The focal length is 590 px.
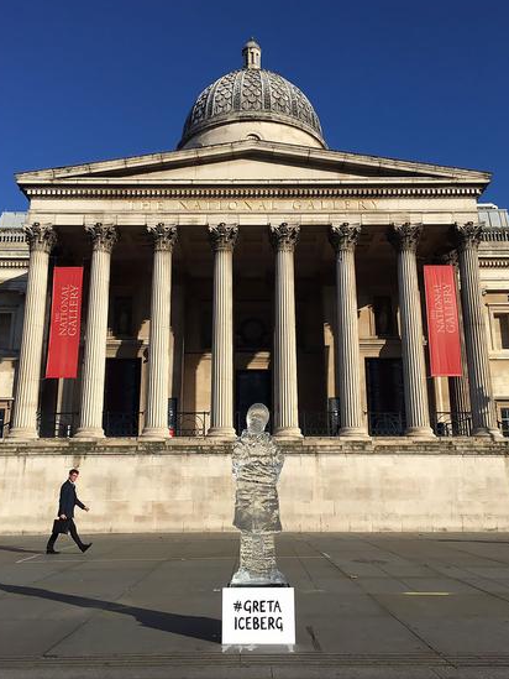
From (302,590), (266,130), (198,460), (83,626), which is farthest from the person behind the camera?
(266,130)

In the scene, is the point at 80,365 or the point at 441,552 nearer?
the point at 441,552

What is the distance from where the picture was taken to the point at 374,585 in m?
11.0

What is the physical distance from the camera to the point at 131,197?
28465 millimetres

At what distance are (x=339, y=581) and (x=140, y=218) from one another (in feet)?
69.2

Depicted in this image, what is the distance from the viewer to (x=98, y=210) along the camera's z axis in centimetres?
2833

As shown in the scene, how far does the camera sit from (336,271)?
28.1 metres

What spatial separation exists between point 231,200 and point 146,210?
4.12 meters

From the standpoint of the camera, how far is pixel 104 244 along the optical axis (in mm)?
28016

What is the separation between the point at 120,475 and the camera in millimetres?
23830

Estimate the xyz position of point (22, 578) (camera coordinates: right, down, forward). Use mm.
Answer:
(-4803, 4943, 12116)

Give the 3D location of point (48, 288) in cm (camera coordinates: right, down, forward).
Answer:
(-1059, -261, 3028)

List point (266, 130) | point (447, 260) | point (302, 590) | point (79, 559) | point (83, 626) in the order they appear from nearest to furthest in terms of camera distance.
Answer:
1. point (83, 626)
2. point (302, 590)
3. point (79, 559)
4. point (447, 260)
5. point (266, 130)

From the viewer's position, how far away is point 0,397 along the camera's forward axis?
34.6 metres

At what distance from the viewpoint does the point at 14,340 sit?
36036mm

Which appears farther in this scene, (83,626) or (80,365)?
(80,365)

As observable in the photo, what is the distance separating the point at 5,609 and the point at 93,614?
153 centimetres

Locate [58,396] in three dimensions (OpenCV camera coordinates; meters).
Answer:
(-9.95, 2.89, 29.83)

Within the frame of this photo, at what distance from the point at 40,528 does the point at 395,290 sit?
2211 cm

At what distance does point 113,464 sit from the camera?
78.8 ft

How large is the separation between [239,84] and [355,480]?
1117 inches

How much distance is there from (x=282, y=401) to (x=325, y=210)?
9474 millimetres

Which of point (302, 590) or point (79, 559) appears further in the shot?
point (79, 559)
